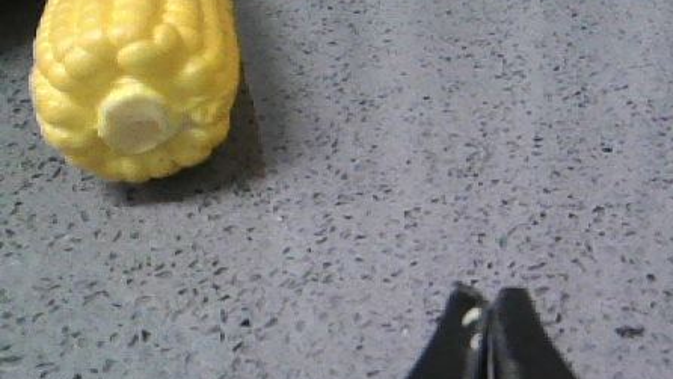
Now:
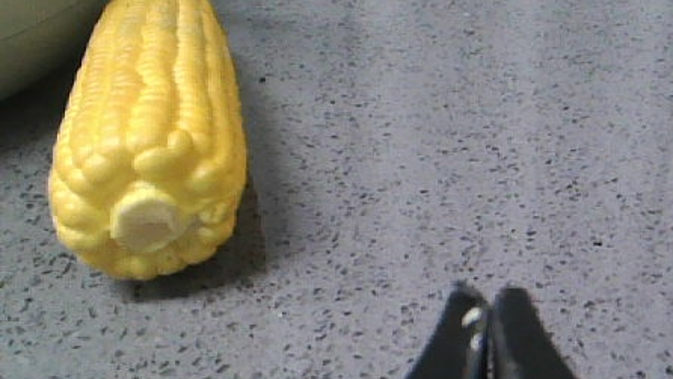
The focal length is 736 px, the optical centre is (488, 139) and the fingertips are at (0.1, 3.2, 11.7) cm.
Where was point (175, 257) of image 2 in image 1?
[167, 159]
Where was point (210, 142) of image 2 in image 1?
[199, 38]
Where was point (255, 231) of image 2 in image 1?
[252, 137]
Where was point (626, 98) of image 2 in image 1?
[638, 5]
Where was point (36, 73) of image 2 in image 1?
out of view
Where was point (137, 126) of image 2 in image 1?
[120, 19]
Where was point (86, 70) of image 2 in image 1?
out of view
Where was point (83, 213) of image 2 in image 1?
[68, 110]
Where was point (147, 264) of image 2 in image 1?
[138, 166]
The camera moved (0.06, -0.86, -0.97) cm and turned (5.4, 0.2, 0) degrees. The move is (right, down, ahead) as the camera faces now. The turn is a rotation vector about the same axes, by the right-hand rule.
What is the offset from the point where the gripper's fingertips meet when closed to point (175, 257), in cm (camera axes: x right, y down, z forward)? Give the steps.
In image 1: (167, 159)
Lens distortion: small
With the camera's turn undone = (167, 159) rotated by (-5.4, -0.2, 0) degrees = (162, 229)
Parallax in y = 229 − 257 = -28 px
Pixels from centre = 229 − 139 = 90 px
Depth = (focal length × move down − pixels from centre × move ahead) ÷ parallax = (736 × (-0.86) − 90 × (-0.97)) ÷ (-28) = (-632.96 − (-87.3)) ÷ (-28) = -545.66 ÷ (-28) = 19.5 cm
Right of the camera = (x − centre x) × depth ÷ focal length = (175 − 488) × 19.5 ÷ 736 = -8.3 cm
Down from the camera = (y − centre y) × depth ÷ focal length = (257 − 139) × 19.5 ÷ 736 = 3.1 cm
From the fingertips = (right, down, depth) − fingertips = (-8.3, 3.1, 19.5) − (0.1, 3.2, 11.7) = (-8.4, -0.1, 7.8) cm
Is that point where the fingertips would close? no
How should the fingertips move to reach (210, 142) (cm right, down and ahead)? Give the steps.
In image 1: (199, 38)
Lens distortion: small
With the camera's turn undone = (199, 38) rotated by (-5.4, -0.2, 0) degrees = (198, 108)
Parallax in y = 108 − 142 = -34 px
Pixels from centre = 108 − 139 = -31 px
Depth = (focal length × move down − pixels from centre × move ahead) ÷ parallax = (736 × (-0.86) − (-31) × (-0.97)) ÷ (-34) = (-632.96 − 30.07) ÷ (-34) = -663.03 ÷ (-34) = 19.5 cm
Right of the camera = (x − centre x) × depth ÷ focal length = (210 − 488) × 19.5 ÷ 736 = -7.4 cm
Down from the camera = (y − centre y) × depth ÷ focal length = (142 − 139) × 19.5 ÷ 736 = 0.1 cm
From the fingertips = (right, down, depth) − fingertips = (-7.4, 0.1, 19.5) − (0.1, 3.2, 11.7) = (-7.5, -3.1, 7.8) cm
Is that point where the fingertips would close? no
